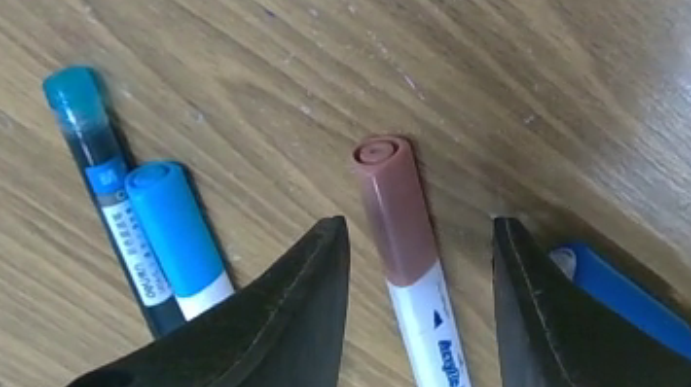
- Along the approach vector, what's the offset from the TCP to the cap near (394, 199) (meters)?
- 0.007 m
